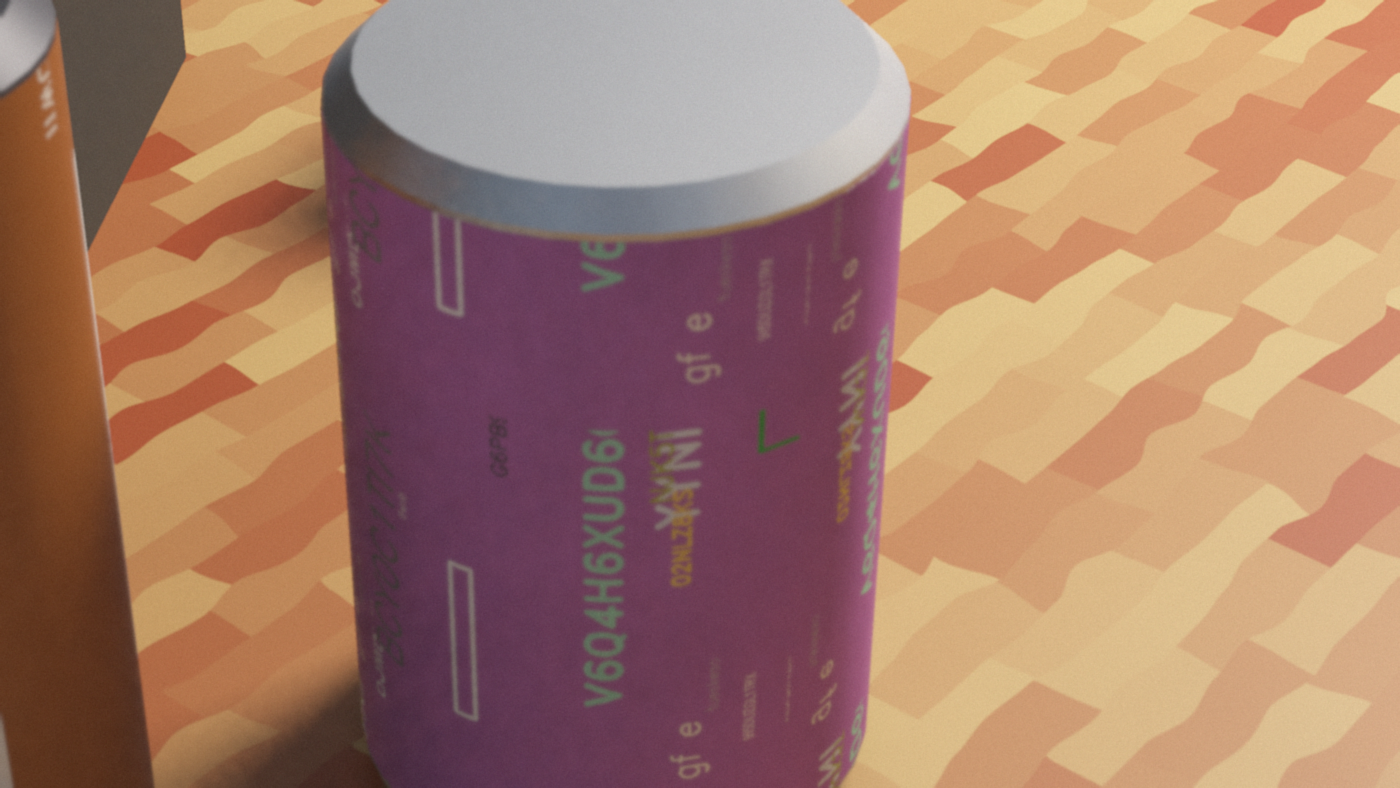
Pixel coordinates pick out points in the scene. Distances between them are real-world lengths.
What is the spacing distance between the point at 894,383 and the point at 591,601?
14.6cm

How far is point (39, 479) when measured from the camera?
1.021 feet

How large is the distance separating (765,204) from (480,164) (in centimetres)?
3.3

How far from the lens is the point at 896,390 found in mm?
474

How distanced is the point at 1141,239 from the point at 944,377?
64mm

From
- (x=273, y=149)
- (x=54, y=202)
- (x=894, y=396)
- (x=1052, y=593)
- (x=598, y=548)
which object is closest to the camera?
(x=54, y=202)

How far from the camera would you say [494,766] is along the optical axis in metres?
0.36

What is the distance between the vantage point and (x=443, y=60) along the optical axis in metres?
0.34

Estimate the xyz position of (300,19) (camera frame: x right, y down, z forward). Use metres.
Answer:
(-0.087, -0.081, 0.588)

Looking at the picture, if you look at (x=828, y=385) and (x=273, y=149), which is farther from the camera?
(x=273, y=149)

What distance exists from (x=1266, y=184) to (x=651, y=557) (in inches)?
9.46

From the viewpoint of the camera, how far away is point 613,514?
333mm

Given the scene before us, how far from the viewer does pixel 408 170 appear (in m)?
0.32

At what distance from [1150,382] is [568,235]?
0.19m

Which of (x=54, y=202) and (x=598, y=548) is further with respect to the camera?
(x=598, y=548)

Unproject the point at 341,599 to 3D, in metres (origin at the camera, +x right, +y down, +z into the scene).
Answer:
(-0.056, 0.032, 0.423)

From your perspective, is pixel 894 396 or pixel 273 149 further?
pixel 273 149

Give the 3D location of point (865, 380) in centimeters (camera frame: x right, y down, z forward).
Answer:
(2.1, -0.2, 34.4)

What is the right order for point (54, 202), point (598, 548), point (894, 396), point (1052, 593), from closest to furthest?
point (54, 202) → point (598, 548) → point (1052, 593) → point (894, 396)

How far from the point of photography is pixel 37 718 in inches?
12.84

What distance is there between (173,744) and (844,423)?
0.12 m

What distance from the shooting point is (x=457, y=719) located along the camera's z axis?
359 millimetres

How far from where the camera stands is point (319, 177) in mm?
532
